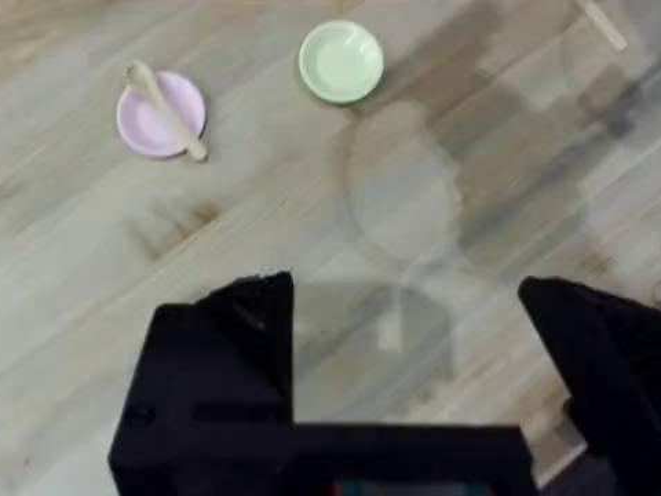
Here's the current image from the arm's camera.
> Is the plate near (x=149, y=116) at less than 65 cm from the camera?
Yes
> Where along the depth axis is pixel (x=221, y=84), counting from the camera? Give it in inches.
18.3 in
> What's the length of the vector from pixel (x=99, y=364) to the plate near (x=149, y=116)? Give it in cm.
22.5 cm
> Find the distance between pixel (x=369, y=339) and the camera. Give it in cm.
44.9 cm
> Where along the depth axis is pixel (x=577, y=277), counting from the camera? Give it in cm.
48.1 cm
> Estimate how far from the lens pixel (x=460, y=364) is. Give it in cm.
45.5 cm
